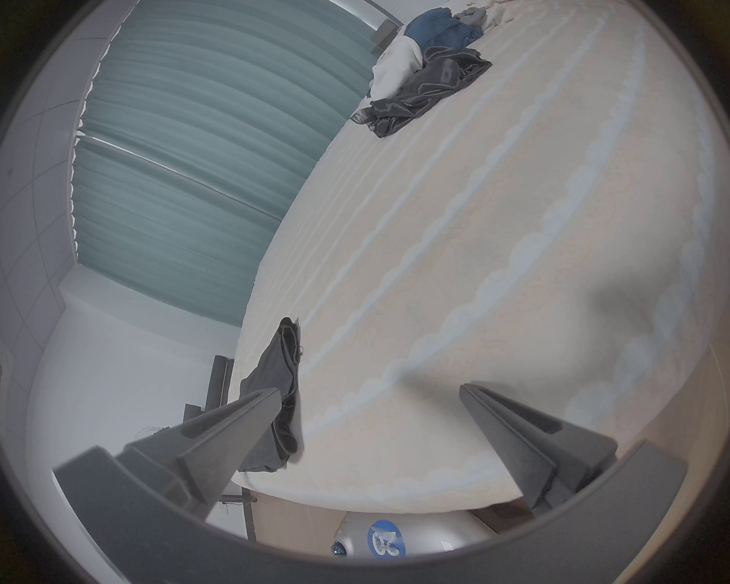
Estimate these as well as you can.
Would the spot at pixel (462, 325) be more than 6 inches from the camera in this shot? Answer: no
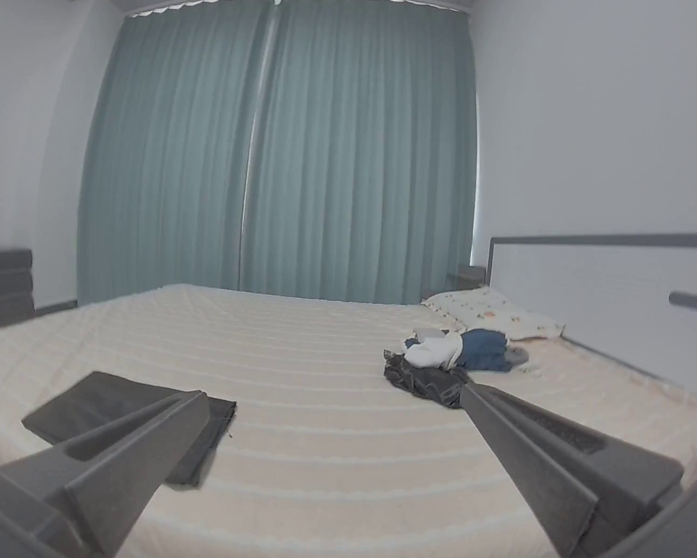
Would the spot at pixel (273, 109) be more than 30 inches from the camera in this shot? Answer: yes
